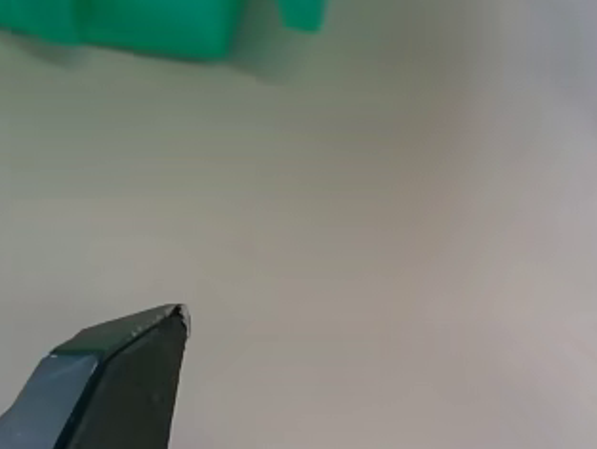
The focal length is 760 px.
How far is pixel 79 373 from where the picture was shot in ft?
0.243

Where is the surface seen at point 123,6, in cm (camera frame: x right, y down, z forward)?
(-4.1, -5.1, 18.9)

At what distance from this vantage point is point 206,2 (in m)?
0.183

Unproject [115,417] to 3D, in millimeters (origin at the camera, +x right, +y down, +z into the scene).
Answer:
(-18, 19, 75)

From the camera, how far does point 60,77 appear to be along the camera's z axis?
0.199 meters

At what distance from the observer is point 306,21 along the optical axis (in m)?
0.187

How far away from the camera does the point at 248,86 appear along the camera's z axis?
195 millimetres

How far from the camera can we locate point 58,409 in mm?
70

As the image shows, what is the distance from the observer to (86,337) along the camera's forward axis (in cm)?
8.8

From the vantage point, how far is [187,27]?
0.191 m

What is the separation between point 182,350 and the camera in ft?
0.336
